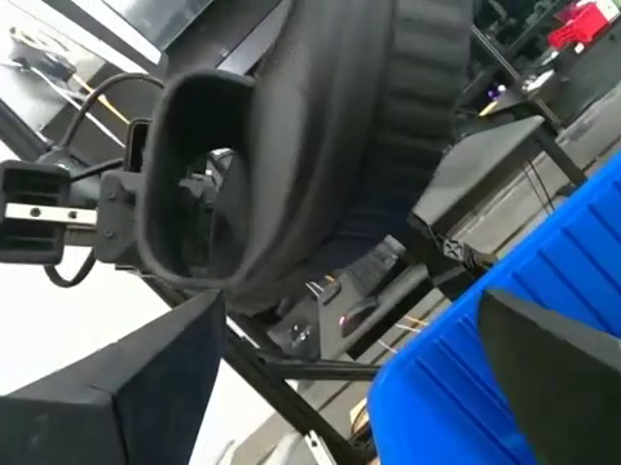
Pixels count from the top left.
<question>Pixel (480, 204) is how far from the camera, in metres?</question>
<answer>1.015 m.</answer>
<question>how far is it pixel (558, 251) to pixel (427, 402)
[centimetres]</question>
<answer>19.8 cm.</answer>
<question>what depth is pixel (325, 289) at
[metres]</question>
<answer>1.585 m.</answer>
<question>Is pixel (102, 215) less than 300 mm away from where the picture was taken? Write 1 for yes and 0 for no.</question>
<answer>1</answer>
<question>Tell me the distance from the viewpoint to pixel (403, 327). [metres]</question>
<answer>1.011 m.</answer>
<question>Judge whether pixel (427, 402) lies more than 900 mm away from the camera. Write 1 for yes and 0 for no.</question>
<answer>0</answer>
